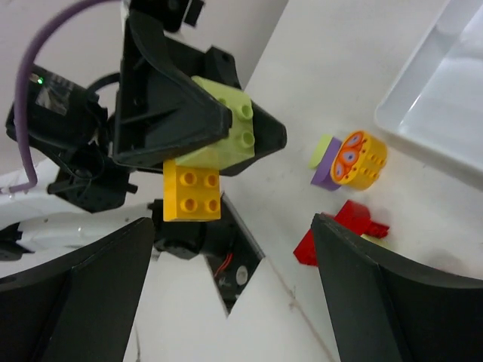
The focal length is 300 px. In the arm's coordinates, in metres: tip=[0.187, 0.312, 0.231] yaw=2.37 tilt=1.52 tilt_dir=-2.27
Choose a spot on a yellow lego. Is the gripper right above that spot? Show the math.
Yellow lego: at (192, 190)
Spot straight below the gripper: (437, 286)
Error right in the picture ≈ -0.029 m
Error up in the picture ≈ 0.030 m
Picture right, in the arm's axes = (cos(yaw), sin(yaw)) = (cos(2.37), sin(2.37)) = (-0.717, 0.697)
Picture up, in the arm's axes = (-sin(yaw), cos(yaw)) = (-0.697, -0.717)
Move = error right × picture right + error up × picture up = -0.029 × (-0.717, 0.697) + 0.030 × (-0.697, -0.717) = (0.000, -0.042) m
New position = tip + move = (0.187, 0.312) + (0.000, -0.042) = (0.187, 0.270) m
Distance to move = √(0.000² + (-0.042)²) = 0.042 m
Lined up (within 0.02 m)? 0.042 ≥ 0.02, so no
